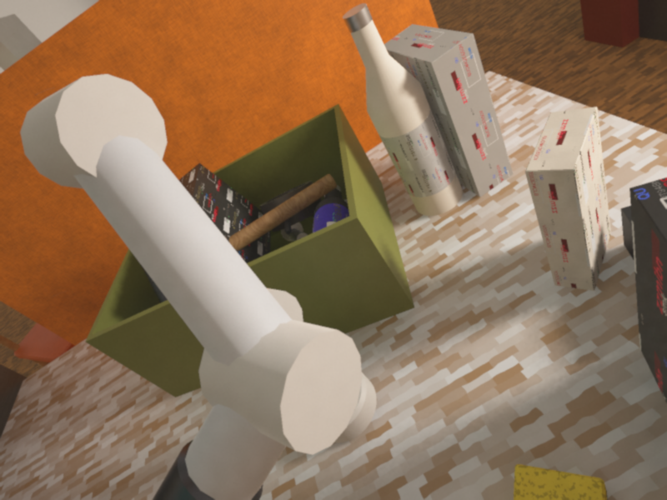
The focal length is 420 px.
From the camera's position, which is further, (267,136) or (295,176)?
(267,136)

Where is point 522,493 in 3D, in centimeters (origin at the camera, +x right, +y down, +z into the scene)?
(15.2, 19.7, 33.9)

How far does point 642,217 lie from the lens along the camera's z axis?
25.9cm

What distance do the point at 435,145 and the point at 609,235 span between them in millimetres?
234

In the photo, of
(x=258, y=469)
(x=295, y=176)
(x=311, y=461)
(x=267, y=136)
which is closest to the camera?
(x=258, y=469)

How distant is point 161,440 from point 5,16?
258.4 centimetres

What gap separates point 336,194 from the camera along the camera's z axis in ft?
2.292

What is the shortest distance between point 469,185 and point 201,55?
0.611m

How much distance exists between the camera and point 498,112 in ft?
2.423

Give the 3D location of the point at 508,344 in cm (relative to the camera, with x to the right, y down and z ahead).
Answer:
(18.8, 10.2, 45.3)

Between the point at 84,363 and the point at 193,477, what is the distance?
0.765 m

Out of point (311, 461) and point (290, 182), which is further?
point (290, 182)

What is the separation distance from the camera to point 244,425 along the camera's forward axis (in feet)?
0.735

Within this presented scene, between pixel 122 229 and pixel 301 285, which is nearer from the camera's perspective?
pixel 122 229

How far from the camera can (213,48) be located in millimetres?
863

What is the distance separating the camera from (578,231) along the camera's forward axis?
39.2cm

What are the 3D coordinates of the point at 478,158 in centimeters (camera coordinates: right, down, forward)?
(20.0, -12.6, 58.3)

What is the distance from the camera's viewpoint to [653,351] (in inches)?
13.41

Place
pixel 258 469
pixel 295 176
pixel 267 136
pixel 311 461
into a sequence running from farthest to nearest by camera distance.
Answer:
pixel 267 136 > pixel 295 176 > pixel 311 461 > pixel 258 469

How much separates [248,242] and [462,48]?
0.385 metres

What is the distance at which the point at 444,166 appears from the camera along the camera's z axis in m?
0.595

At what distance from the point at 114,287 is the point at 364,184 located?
1.305ft

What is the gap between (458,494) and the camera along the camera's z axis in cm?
38.3
